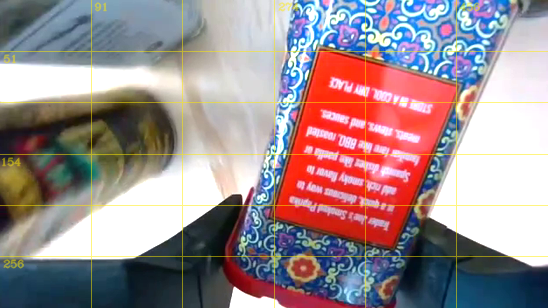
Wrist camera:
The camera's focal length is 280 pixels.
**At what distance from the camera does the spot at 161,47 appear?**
118 mm

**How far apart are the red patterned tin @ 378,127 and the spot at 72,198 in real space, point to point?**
98 mm

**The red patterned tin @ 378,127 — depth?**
62 mm

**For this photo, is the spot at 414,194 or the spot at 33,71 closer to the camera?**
The spot at 414,194

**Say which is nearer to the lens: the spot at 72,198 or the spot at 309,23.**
The spot at 309,23

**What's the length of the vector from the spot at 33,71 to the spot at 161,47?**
81 mm

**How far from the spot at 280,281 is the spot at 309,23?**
60 mm

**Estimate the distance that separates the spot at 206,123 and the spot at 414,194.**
107 mm

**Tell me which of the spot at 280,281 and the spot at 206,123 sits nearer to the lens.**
The spot at 280,281

